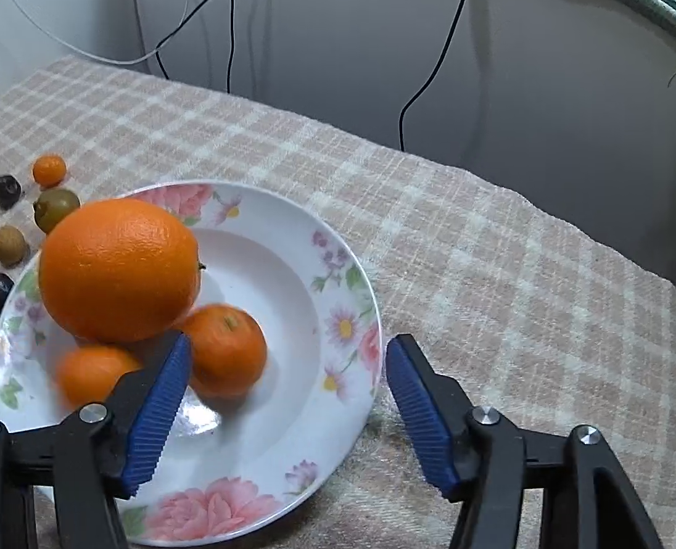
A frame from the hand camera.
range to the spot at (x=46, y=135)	26 centimeters
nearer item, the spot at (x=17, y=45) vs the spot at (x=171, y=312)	the spot at (x=171, y=312)
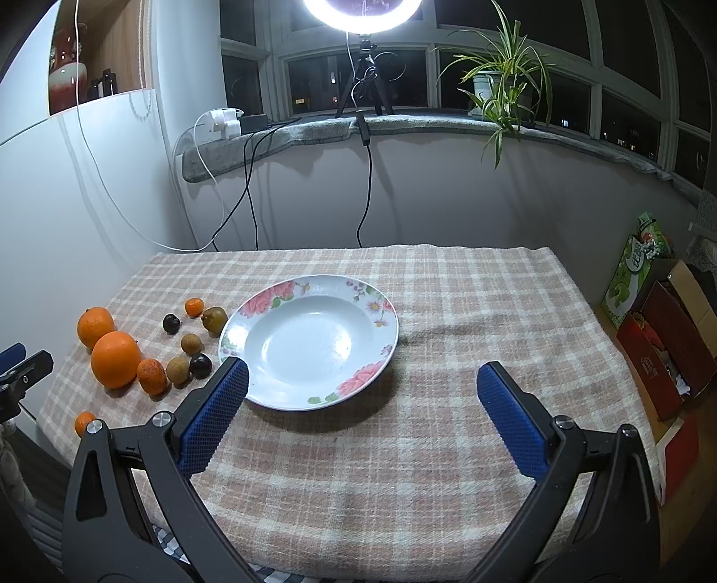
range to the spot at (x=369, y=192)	54 centimeters
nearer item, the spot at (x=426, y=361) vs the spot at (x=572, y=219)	the spot at (x=426, y=361)
